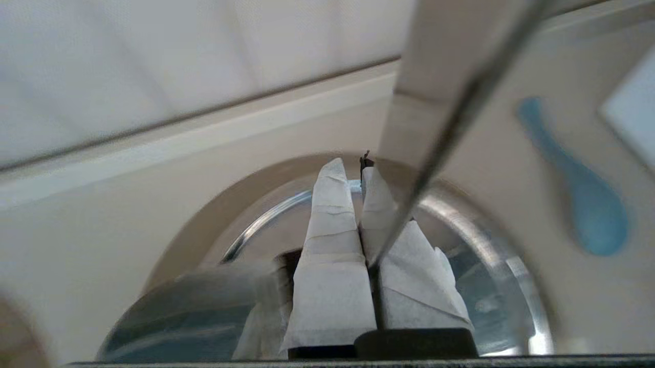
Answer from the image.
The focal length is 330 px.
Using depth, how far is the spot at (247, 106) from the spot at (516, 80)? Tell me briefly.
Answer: Looks like 260 millimetres.
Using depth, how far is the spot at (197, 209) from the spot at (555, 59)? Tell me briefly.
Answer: Looks like 374 millimetres.
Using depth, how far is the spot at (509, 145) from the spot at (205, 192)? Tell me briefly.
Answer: Looks like 275 millimetres.
